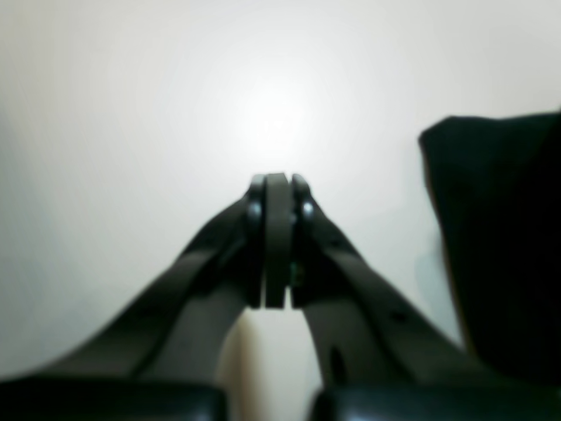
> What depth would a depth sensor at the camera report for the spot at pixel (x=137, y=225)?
Around 19.6 cm.
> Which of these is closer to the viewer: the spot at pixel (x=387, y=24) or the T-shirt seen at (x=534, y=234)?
The T-shirt seen at (x=534, y=234).
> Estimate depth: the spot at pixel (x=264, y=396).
Around 17.8 cm.
